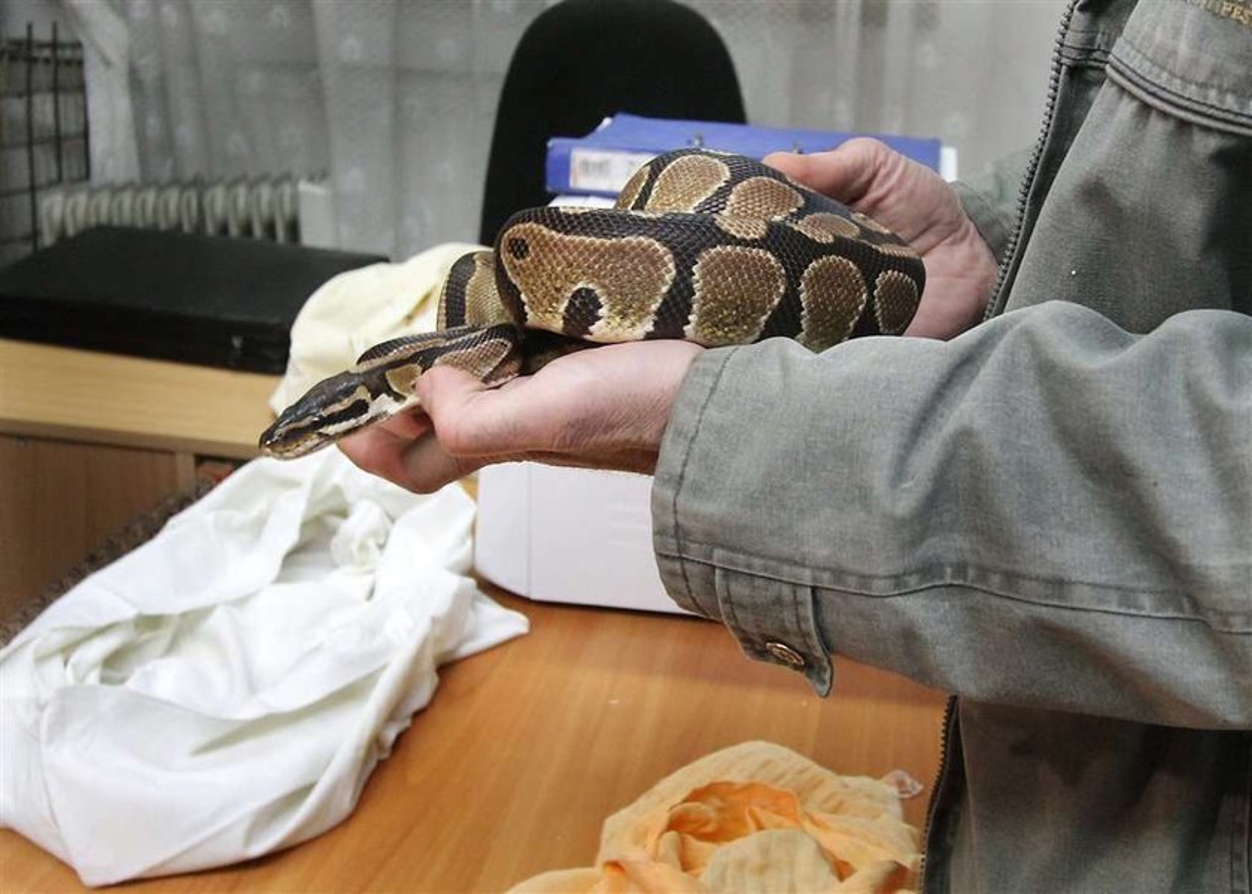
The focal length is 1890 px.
What's the distance from my viewpoint to the jacket cuff near x=714, y=569 in m? Reply in plain English. Answer: Roughly 0.847 metres.
What's the distance from my viewpoint to the white cloth near x=362, y=316 in m? Reply in plain English. Answer: Roughly 1.456 metres.
What's the distance from my viewpoint to the spot at x=75, y=571 in m? Reply in plain English. Answer: Roughly 1.235 metres.
What's the distance from my viewpoint to the white cardboard box in m? Reply in plain English. Answer: Roughly 1.282 metres.
What's the distance from my viewpoint to the spot at x=781, y=420 in m? Reply in plain English. Answer: Roughly 0.839 metres.
